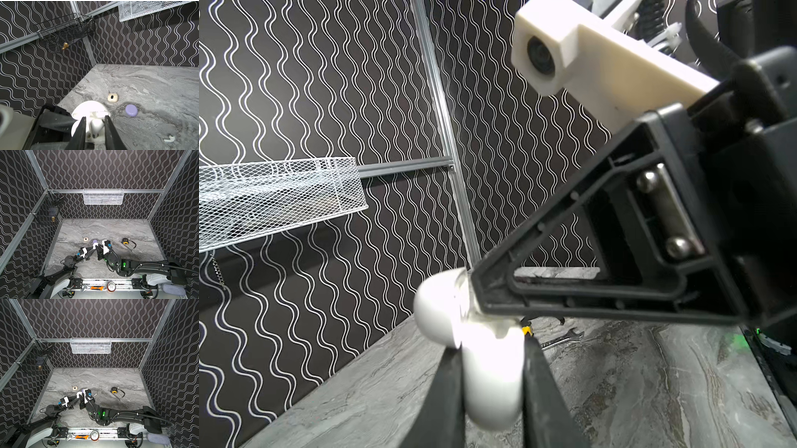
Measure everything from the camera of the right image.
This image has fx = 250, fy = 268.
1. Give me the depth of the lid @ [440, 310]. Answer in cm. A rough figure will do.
Approx. 8 cm
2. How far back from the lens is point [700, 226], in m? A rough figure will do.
Approx. 0.07 m
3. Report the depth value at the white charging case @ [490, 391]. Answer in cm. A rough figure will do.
Approx. 7 cm
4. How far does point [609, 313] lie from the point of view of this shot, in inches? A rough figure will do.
Approx. 3 in
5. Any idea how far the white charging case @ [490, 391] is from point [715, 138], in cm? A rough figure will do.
Approx. 10 cm
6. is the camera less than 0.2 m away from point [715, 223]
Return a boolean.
True
